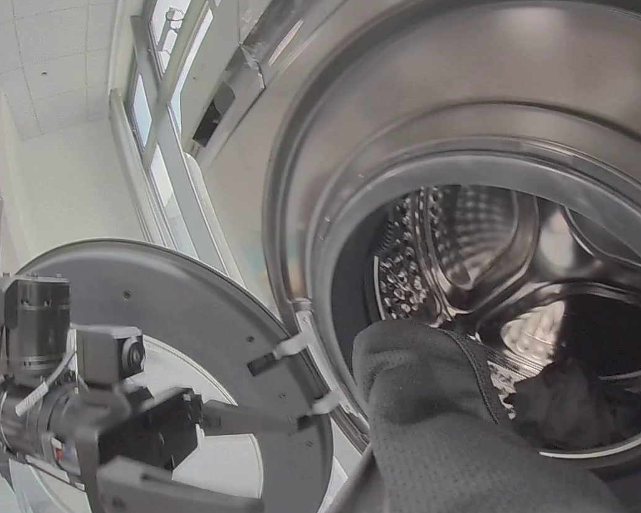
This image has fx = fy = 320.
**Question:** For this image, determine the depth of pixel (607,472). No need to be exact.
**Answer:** approximately 168 mm

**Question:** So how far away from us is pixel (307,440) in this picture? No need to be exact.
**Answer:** approximately 324 mm

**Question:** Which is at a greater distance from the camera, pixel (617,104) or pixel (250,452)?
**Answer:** pixel (250,452)

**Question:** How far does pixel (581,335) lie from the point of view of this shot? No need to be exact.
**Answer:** approximately 363 mm

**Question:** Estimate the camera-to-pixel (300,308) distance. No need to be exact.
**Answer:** approximately 339 mm

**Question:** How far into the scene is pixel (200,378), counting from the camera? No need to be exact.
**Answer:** approximately 315 mm

